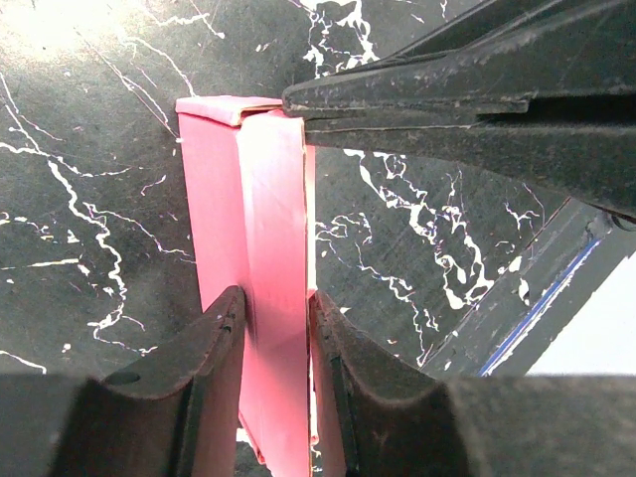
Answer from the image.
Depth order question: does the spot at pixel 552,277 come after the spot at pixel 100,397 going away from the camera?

yes

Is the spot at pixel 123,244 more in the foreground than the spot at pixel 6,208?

no

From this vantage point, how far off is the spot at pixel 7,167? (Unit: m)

0.152

